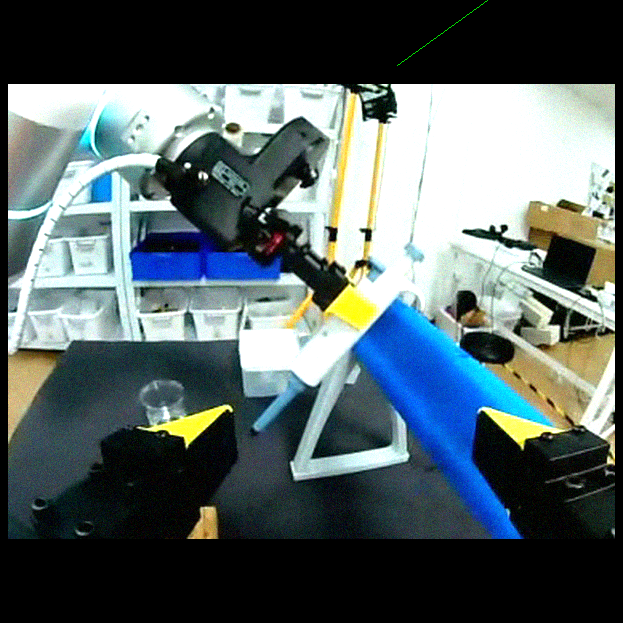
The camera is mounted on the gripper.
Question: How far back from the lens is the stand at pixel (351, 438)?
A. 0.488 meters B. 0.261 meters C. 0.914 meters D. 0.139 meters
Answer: A

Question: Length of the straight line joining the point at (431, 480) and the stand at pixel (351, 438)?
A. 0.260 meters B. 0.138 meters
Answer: B

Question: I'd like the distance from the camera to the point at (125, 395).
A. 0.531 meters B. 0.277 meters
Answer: A

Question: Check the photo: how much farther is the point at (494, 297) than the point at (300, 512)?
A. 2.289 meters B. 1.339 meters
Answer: A

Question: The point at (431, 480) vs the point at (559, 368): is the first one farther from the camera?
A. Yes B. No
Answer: B

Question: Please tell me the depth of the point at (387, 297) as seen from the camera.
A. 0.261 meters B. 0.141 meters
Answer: A

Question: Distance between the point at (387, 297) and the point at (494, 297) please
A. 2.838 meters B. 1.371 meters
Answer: A

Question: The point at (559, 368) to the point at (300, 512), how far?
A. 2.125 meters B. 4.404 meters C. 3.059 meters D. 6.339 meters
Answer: A

